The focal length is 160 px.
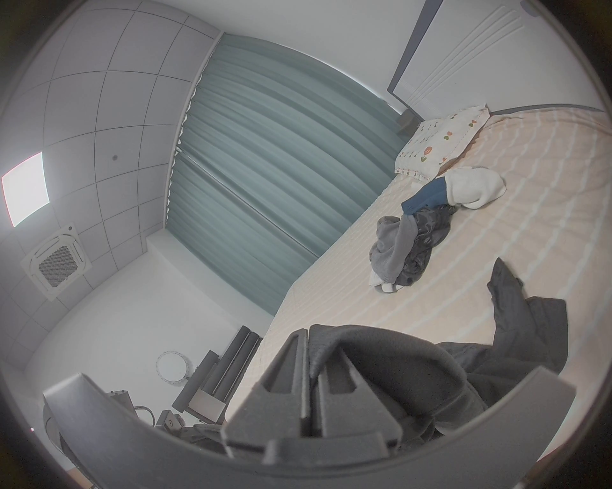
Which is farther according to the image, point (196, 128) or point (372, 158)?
point (196, 128)

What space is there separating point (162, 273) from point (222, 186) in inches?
83.94

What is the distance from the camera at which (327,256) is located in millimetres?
1387

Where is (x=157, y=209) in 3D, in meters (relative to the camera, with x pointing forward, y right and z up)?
(2.256, -2.582, 0.622)

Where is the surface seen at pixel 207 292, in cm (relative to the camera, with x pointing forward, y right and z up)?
(250.3, -167.6, -81.0)

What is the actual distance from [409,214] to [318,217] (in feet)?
4.409

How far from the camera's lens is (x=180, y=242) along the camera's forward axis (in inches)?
107.25

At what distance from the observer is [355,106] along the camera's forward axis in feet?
3.871

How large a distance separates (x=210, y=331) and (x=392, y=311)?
3.019 m

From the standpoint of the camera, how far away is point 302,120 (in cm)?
135.2

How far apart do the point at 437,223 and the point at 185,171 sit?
2.818 m

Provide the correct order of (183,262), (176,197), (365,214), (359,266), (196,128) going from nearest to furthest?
(359,266) < (365,214) < (196,128) < (176,197) < (183,262)

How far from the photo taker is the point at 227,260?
2.545m

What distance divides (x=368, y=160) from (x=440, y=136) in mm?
940

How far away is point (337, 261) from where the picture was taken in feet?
3.524

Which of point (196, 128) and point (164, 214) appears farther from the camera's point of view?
point (164, 214)

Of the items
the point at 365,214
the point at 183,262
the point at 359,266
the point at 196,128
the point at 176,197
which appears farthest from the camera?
the point at 183,262

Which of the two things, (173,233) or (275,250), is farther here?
(173,233)

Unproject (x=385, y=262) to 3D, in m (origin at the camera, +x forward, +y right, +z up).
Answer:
(0.418, 0.215, -0.048)

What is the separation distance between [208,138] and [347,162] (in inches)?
67.04

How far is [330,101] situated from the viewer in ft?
3.971

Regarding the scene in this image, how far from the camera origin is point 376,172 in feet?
4.627

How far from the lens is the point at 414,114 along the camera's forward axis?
85.2cm
